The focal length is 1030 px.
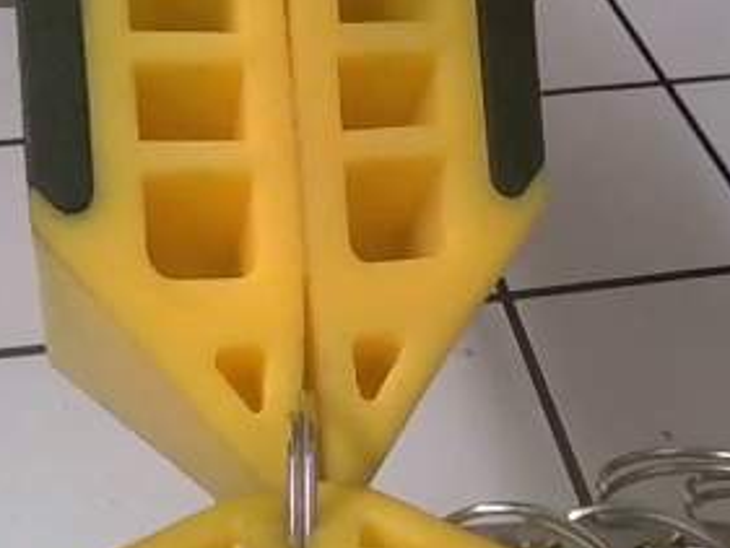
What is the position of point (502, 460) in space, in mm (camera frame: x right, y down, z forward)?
(39, 53, 305)

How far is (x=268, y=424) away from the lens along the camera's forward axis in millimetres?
96

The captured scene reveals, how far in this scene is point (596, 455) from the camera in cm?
30.9

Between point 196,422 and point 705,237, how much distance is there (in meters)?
0.306

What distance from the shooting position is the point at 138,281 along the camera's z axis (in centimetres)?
9.4

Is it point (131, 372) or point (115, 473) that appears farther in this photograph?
point (115, 473)

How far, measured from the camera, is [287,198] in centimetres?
9.9

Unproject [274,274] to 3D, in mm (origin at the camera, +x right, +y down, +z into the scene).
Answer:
(-9, 0, 97)

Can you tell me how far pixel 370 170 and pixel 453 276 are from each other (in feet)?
0.043

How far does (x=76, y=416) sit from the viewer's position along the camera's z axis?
11.92 inches

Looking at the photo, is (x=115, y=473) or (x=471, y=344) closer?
(x=115, y=473)

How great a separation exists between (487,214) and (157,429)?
0.040m

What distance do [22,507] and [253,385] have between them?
209 mm

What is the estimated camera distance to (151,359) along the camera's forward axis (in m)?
0.094

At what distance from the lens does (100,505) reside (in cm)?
28.5

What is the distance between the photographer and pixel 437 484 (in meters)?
0.298

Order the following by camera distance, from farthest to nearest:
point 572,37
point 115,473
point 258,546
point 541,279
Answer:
point 572,37 > point 541,279 > point 115,473 > point 258,546
